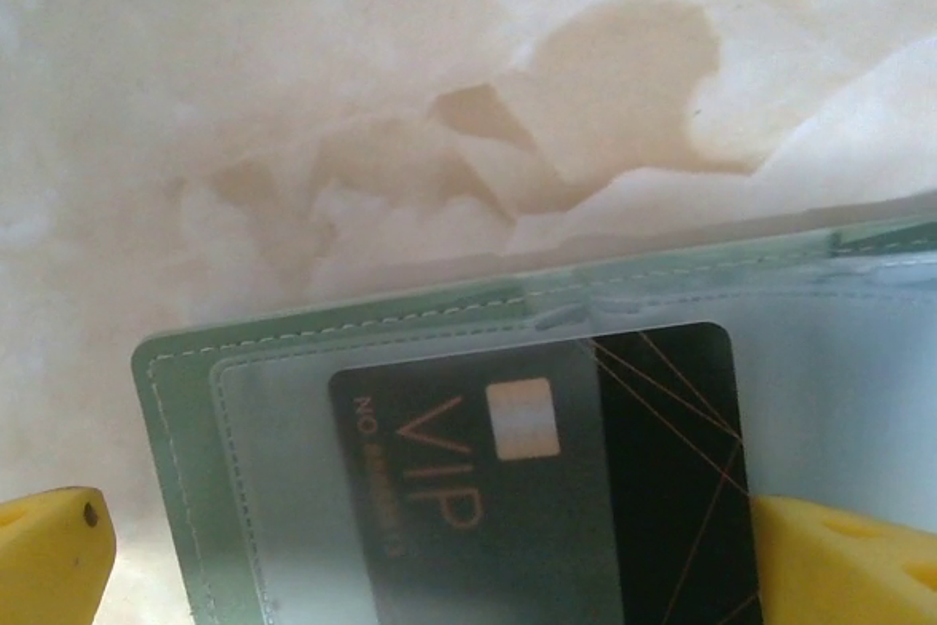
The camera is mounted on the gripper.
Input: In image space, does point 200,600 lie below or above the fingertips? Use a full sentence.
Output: In the frame, point 200,600 is below the fingertips.
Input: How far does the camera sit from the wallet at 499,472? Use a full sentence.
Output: The range from the camera to the wallet at 499,472 is 8.8 cm.
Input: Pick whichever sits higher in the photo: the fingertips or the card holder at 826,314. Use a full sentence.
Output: In the photo, the card holder at 826,314 appears higher than the fingertips.
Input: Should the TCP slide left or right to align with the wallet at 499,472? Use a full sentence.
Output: The wallet at 499,472 is positioned to the gripper's right.
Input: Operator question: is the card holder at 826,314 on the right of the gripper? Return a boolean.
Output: True
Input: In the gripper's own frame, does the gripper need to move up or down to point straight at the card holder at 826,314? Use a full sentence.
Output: To aim directly at the card holder at 826,314, the end effector must shift, in its own frame, up.
